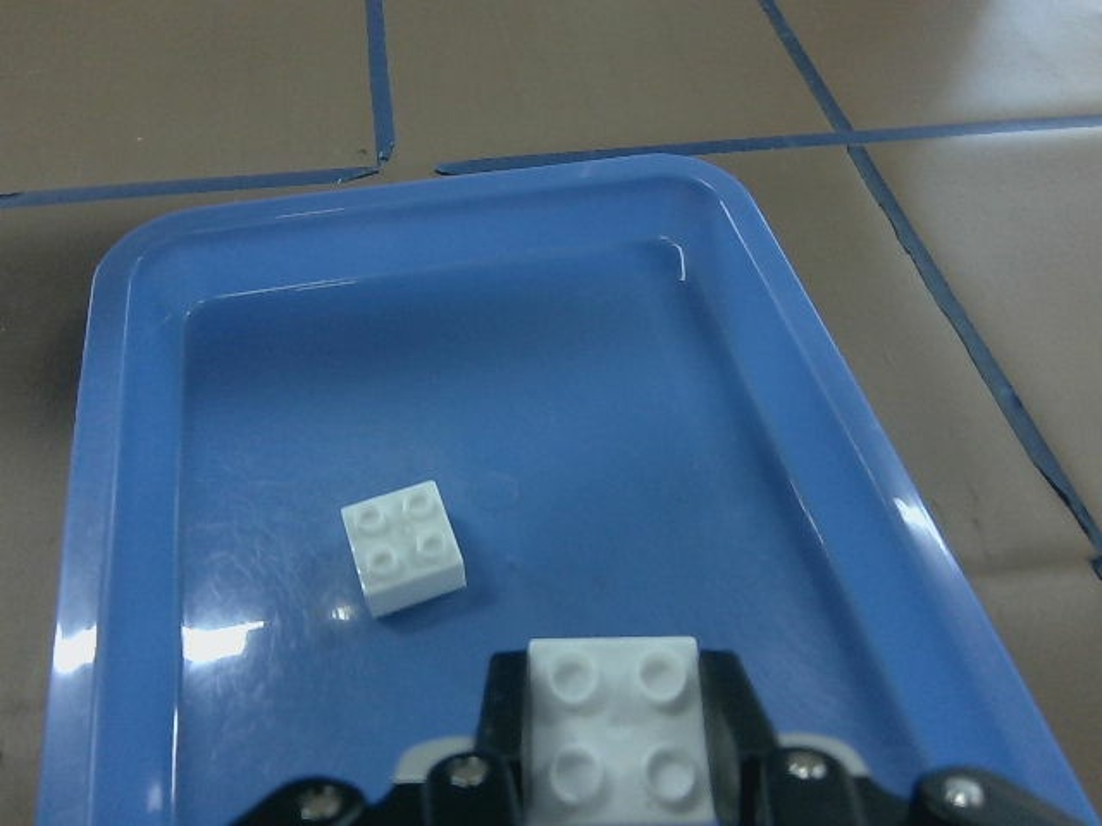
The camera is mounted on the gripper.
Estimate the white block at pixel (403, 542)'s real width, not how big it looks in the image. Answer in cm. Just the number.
3.1
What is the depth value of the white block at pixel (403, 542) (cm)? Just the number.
25.5
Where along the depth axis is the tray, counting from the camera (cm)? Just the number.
33.0
